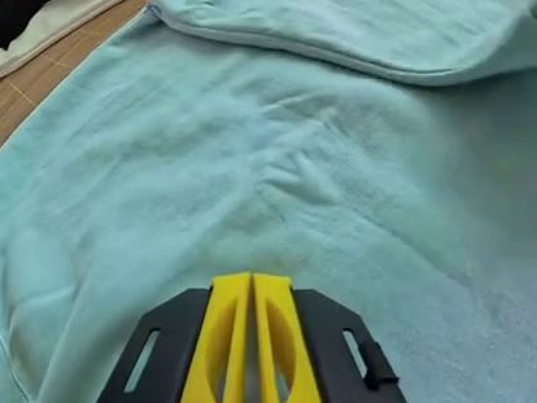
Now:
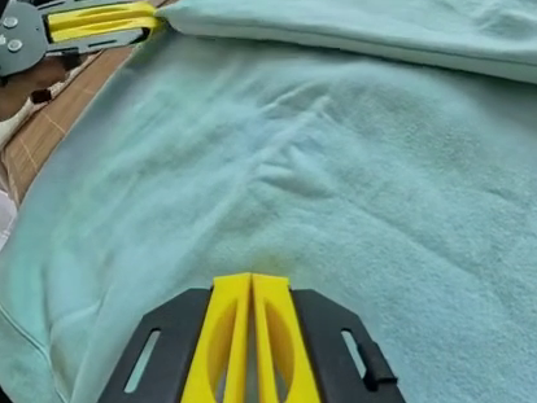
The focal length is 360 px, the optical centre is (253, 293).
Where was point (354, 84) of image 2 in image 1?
[362, 102]
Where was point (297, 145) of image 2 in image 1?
[304, 153]
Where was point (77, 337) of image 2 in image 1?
[46, 323]
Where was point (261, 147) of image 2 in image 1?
[263, 146]
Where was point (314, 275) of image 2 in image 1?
[319, 277]
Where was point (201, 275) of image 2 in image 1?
[202, 272]
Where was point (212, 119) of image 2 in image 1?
[207, 110]
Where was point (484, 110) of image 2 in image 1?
[482, 141]
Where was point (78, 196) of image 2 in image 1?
[49, 172]
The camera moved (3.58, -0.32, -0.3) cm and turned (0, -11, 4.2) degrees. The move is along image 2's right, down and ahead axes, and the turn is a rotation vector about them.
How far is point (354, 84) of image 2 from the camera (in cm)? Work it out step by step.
Match in image 1: (362, 102)
Lens distortion: too large to triangulate
Depth by eye ≈ 18.8 cm
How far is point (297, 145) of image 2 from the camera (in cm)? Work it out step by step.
Match in image 1: (304, 153)
Lens distortion: too large to triangulate
Depth by eye ≈ 19.9 cm
